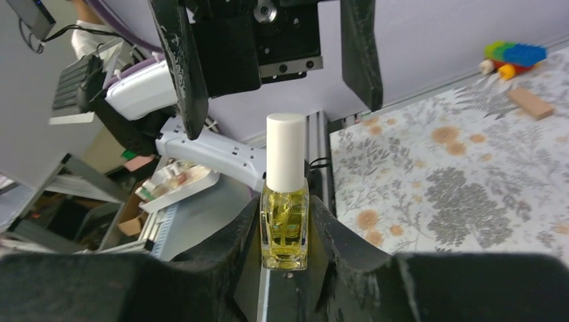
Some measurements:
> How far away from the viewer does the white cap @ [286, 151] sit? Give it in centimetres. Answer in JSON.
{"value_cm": 11.3}
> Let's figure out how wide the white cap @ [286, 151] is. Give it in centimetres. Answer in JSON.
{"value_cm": 1.6}
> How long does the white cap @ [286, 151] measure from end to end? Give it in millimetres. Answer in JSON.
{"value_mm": 32}
